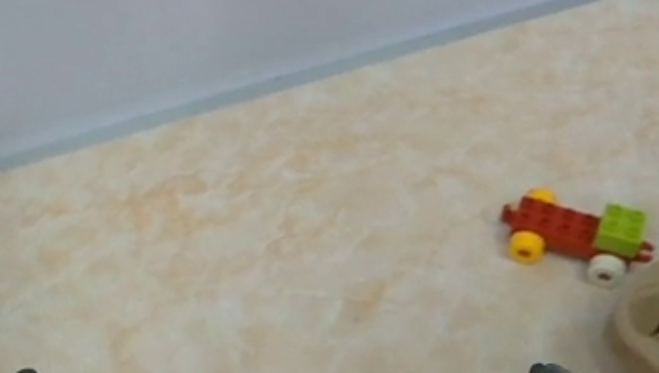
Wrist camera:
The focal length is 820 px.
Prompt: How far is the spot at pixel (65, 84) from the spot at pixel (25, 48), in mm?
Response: 52 mm.

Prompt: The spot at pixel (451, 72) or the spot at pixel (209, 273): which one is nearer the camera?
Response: The spot at pixel (209, 273).

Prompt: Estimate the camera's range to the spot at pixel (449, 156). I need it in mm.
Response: 754 mm.

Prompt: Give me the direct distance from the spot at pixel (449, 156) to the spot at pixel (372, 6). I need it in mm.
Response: 176 mm.

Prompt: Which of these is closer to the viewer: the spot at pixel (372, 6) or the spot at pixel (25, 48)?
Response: The spot at pixel (25, 48).

